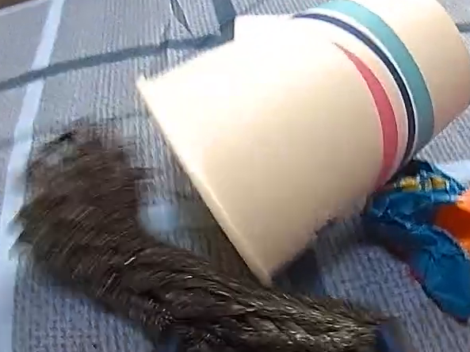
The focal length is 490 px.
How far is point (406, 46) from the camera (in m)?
0.12
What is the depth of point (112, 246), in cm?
13.5
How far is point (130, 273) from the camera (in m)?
0.13
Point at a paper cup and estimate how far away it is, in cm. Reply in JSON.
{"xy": [286, 124], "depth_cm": 11.6}
